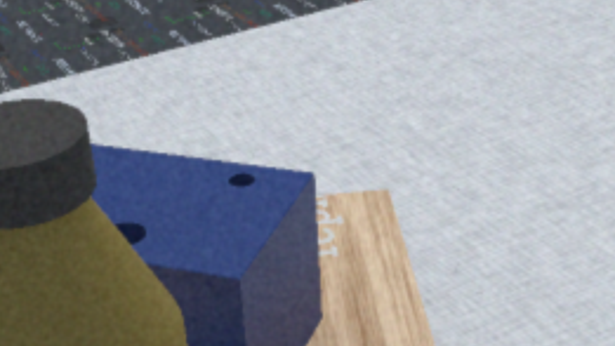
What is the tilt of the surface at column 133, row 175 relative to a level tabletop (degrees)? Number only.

0

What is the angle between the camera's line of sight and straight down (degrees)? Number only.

61

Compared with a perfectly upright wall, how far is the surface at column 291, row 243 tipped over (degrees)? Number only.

0

